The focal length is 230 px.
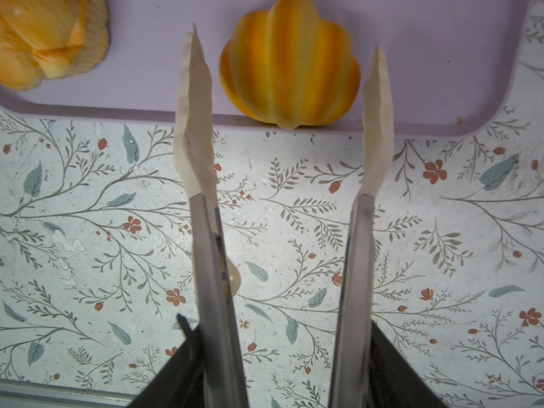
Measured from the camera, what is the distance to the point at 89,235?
8.61 inches

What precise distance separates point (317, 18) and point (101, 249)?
24.5 centimetres

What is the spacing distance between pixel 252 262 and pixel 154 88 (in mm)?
153

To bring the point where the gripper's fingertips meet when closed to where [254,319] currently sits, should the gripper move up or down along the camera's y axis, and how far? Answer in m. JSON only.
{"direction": "down", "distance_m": 0.056}

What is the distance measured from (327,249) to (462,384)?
195mm

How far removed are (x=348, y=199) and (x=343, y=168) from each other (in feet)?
0.082

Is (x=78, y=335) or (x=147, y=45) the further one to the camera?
(x=78, y=335)

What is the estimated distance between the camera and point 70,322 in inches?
9.67

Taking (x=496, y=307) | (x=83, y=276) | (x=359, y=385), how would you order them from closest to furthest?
1. (x=359, y=385)
2. (x=496, y=307)
3. (x=83, y=276)

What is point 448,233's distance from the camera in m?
0.184

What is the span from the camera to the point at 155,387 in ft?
0.208

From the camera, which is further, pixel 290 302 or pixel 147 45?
pixel 290 302

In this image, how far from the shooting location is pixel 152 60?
0.173 metres

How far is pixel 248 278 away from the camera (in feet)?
0.701

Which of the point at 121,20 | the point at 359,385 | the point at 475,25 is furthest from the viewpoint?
the point at 121,20

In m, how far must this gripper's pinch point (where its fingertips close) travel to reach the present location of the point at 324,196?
0.114

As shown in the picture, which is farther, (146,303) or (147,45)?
(146,303)

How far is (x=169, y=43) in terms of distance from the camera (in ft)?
0.554

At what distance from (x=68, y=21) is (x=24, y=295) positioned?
0.241 meters

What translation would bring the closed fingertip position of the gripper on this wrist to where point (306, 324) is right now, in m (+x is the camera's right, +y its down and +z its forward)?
(0.028, 0.059, 0.124)

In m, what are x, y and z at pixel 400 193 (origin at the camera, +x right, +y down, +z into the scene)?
(0.106, -0.008, 0.180)

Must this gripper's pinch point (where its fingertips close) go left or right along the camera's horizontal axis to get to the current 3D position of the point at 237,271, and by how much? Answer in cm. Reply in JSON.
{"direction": "left", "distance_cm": 3.7}

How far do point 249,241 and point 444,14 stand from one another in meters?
0.213

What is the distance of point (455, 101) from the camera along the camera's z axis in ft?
0.514

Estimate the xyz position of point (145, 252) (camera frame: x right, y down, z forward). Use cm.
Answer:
(-11.4, 4.1, 21.7)

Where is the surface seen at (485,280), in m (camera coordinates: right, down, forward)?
(0.190, 0.064, 0.190)

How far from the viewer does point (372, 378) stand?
78 millimetres
